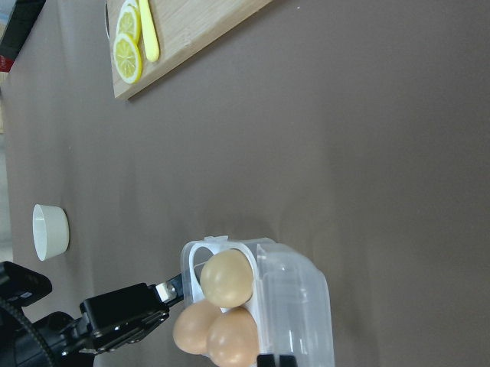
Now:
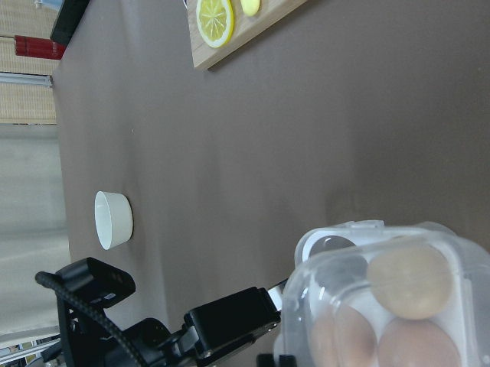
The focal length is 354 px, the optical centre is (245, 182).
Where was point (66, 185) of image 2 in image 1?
[11, 196]
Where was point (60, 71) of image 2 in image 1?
[8, 84]
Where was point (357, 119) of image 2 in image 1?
[226, 152]
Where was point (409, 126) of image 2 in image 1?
[255, 160]
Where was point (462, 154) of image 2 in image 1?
[284, 184]
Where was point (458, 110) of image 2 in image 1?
[281, 151]
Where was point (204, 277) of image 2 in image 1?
[125, 284]
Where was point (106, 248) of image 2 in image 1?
[42, 258]
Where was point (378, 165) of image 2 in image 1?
[238, 189]
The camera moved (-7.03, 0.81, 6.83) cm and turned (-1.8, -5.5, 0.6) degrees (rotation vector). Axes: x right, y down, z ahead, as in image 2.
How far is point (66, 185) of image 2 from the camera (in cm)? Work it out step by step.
Same point in image 1: (11, 196)
Lens distortion: small
Corrected for the turn = (11, 196) rotated by (1.8, 5.5, -0.6) degrees = (57, 187)
Disparity in x = 57 - 66 = -9 px, too small to triangulate
Depth ≈ 126.0 cm
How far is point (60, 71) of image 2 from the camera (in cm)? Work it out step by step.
Same point in image 1: (8, 84)
Lens distortion: small
Corrected for the turn = (8, 84) rotated by (1.8, 5.5, -0.6) degrees = (52, 80)
Disparity in y = 80 - 71 = 9 px, too small to triangulate
Depth ≈ 116.3 cm
